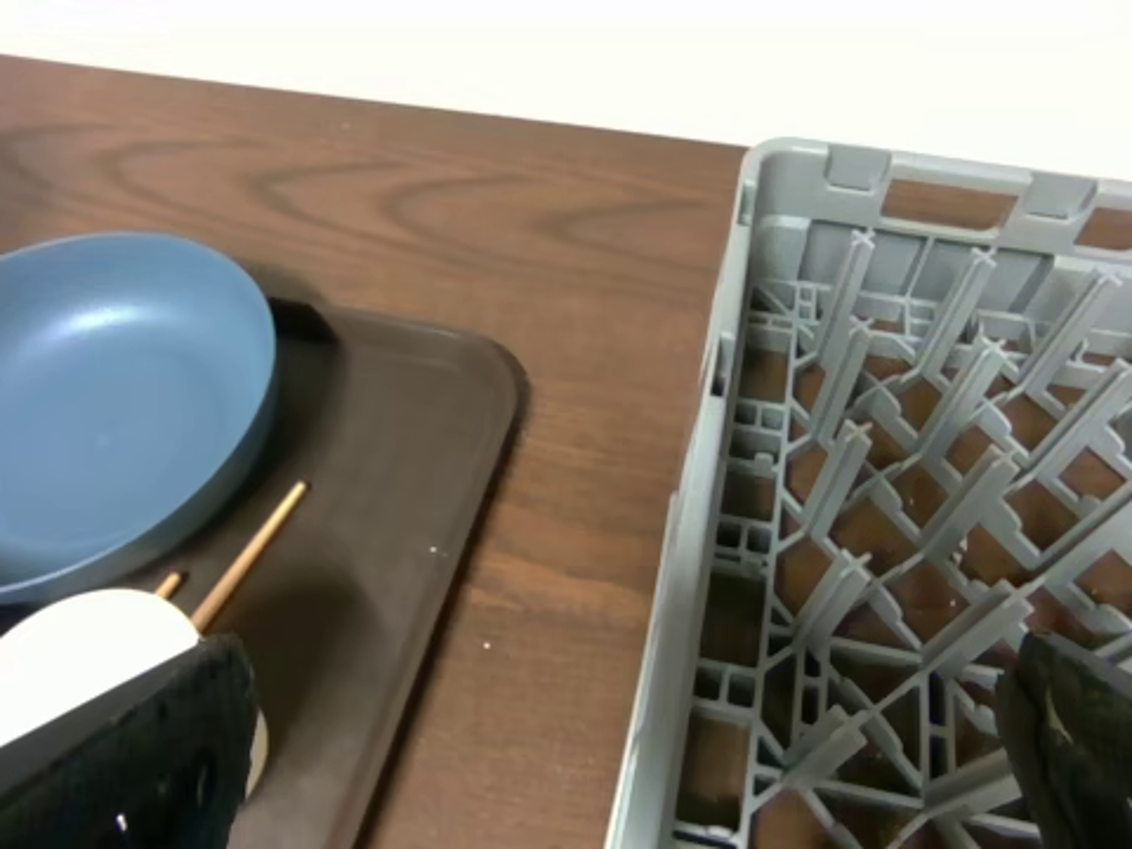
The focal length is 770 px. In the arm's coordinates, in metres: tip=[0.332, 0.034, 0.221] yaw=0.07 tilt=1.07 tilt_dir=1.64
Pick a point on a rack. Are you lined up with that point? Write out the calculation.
Rack: pixel (1001, 472)
Where the gripper would land if it went straight down: below the image
Gap right in the image ≈ 0.140 m
Gap up in the image ≈ 0.124 m
Image right, in the arm's axes = (cos(yaw), sin(yaw)) = (cos(0.07), sin(0.07)) = (0.998, 0.070)
Image up, in the arm's axes = (-sin(yaw), cos(yaw)) = (-0.070, 0.998)
Move = gap right · image right + gap up · image up = 0.140 · (0.998, 0.070) + 0.124 · (-0.070, 0.998) = (0.131, 0.134) m
New position = tip + move = (0.332, 0.034) + (0.131, 0.134) = (0.463, 0.168) m
Distance to move = √(0.131² + 0.134²) = 0.187 m
Lined up (within 0.02 m)? 0.187 ≥ 0.02, so no
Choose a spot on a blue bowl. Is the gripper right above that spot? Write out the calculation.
Blue bowl: pixel (57, 402)
Where the gripper would land if it went straight down: below the image
Gap right in the image ≈ -0.294 m
Gap up in the image ≈ 0.215 m
Image right, in the arm's axes = (cos(yaw), sin(yaw)) = (cos(0.07), sin(0.07)) = (0.998, 0.070)
Image up, in the arm's axes = (-sin(yaw), cos(yaw)) = (-0.070, 0.998)
Move = gap right · image right + gap up · image up = -0.294 · (0.998, 0.070) + 0.215 · (-0.070, 0.998) = (-0.308, 0.194) m
New position = tip + move = (0.332, 0.034) + (-0.308, 0.194) = (0.024, 0.228) m
Distance to move = √((-0.308)² + 0.194²) = 0.364 m
Lined up (within 0.02 m)? 0.364 ≥ 0.02, so no
